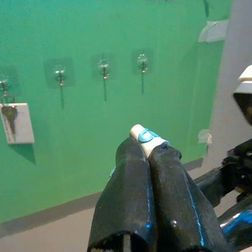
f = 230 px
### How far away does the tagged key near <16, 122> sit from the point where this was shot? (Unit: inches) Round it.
16

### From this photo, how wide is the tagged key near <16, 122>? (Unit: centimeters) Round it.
5

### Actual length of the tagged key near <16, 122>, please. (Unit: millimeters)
79

